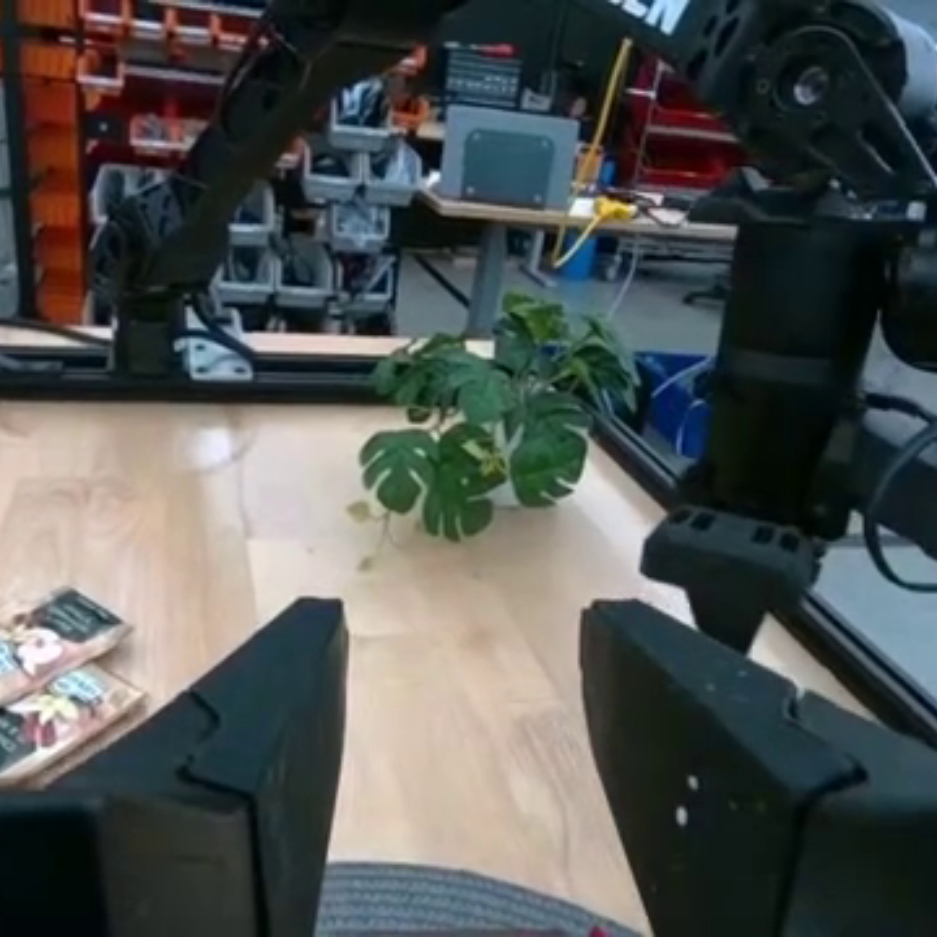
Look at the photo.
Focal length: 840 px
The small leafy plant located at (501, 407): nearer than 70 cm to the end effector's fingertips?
Yes.

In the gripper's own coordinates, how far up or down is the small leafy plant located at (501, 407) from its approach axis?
Down: 8.8 cm.

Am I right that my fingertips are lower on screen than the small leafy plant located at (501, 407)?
Yes.

